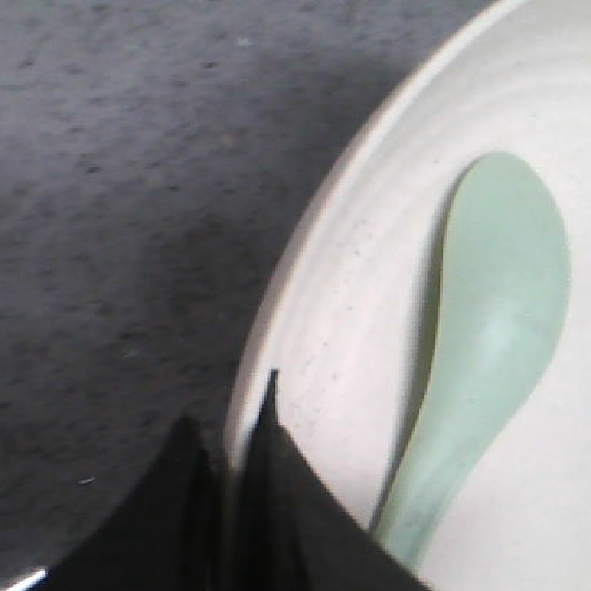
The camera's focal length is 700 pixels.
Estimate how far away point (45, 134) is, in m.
0.21
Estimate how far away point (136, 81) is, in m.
0.22
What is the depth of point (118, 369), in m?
0.21
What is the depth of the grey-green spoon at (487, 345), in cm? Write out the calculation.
Real size ~ 8.1 cm
Opposite edges: (453, 497), (529, 167)
Size in the image = sqrt((529 - 453)**2 + (497 - 167)**2) = 339 px
Depth = focal length * real size / size in the image = 700 * 8.1 / 339 = 16.7 cm
